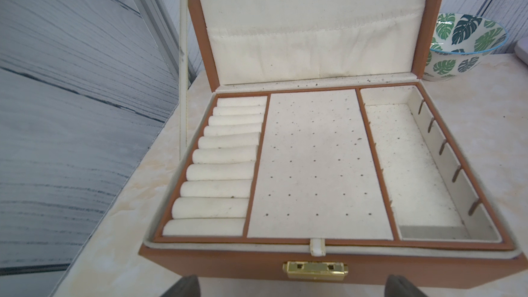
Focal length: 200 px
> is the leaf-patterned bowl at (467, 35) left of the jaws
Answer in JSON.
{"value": false}
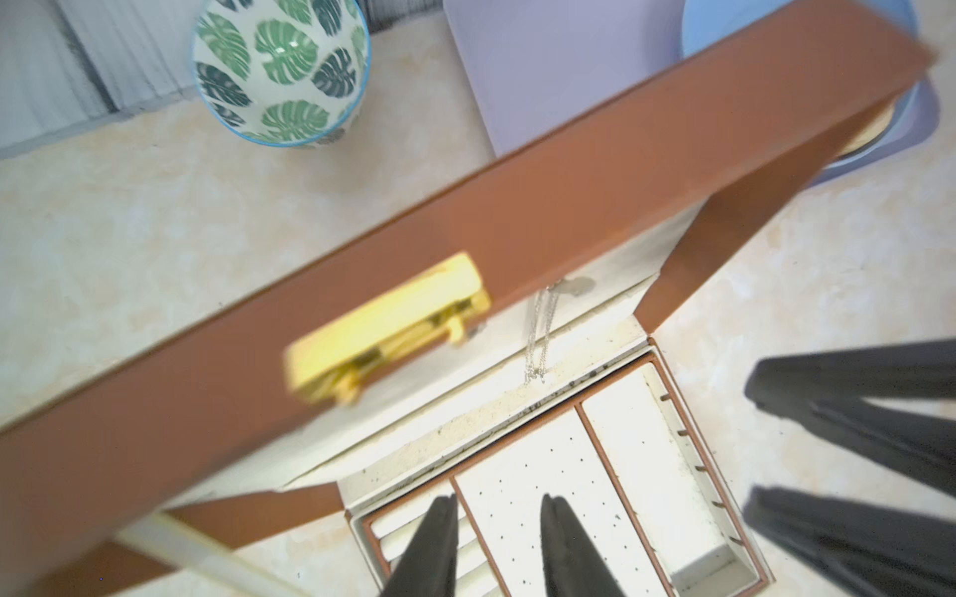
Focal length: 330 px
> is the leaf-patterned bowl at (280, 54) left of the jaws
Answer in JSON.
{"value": true}
